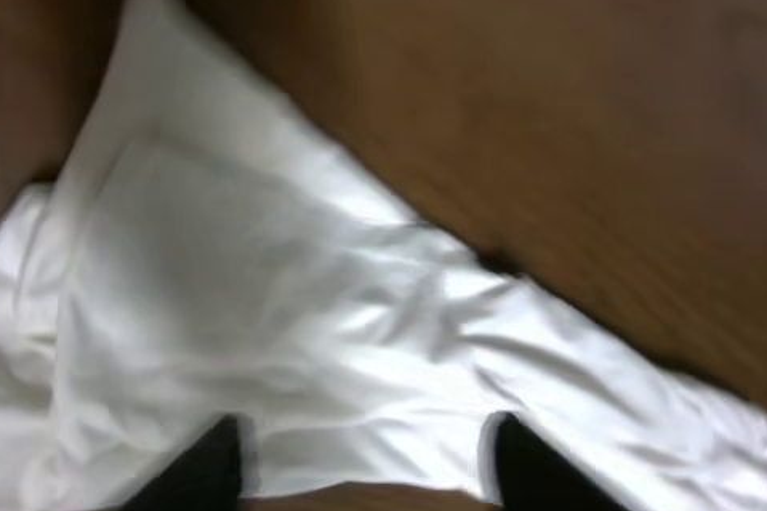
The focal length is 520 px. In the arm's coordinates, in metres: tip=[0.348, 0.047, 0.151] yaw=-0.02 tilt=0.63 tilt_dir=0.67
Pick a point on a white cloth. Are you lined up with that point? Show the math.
White cloth: pixel (216, 279)
Where the gripper would land if it went straight down: (203, 313)
Gap right in the picture ≈ 0.007 m
Gap up in the picture ≈ 0.014 m
Picture right, in the arm's axes = (cos(yaw), sin(yaw)) = (cos(-0.02), sin(-0.02)) = (1.000, -0.020)
Picture up, in the arm's axes = (-sin(yaw), cos(yaw)) = (0.020, 1.000)
Move = gap right × picture right + gap up × picture up = 0.007 × (1.000, -0.020) + 0.014 × (0.020, 1.000) = (0.007, 0.014) m
New position = tip + move = (0.348, 0.047) + (0.007, 0.014) = (0.355, 0.061) m
Length of the move = √(0.007² + 0.014²) = 0.016 m
Lined up (within 0.02 m)? 0.016 < 0.02, so yes
